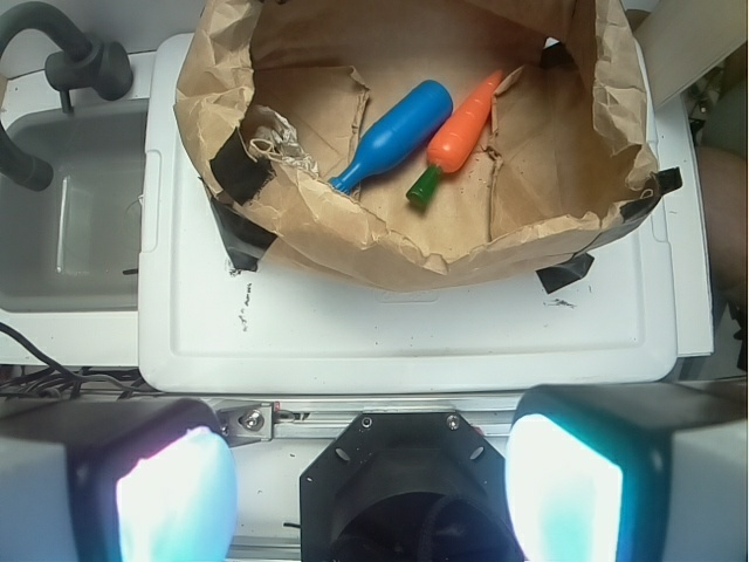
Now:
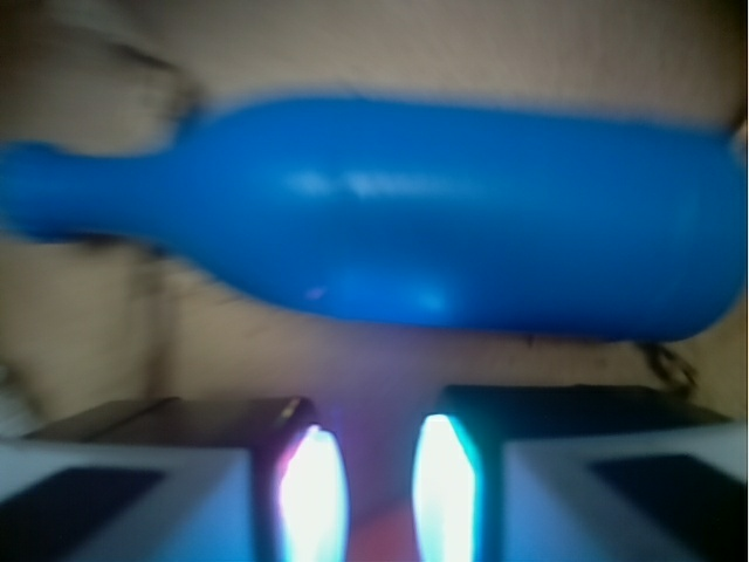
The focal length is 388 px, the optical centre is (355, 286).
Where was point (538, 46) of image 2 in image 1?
[450, 83]
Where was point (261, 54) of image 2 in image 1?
[384, 88]
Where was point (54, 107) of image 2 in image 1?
[332, 98]
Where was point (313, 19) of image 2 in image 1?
[396, 80]
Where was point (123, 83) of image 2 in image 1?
[352, 93]
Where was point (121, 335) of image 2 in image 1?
[349, 154]
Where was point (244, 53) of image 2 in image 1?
[380, 87]
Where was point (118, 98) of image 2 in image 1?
[351, 97]
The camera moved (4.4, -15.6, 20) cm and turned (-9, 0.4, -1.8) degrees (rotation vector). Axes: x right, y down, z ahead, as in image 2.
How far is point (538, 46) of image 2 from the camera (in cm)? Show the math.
Same point in image 1: (450, 83)
Lens distortion: too large to triangulate
Estimated depth ≈ 6.8 cm
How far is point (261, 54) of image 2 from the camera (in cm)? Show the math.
Same point in image 1: (384, 88)
Lens distortion: too large to triangulate
Estimated depth ≈ 7.0 cm
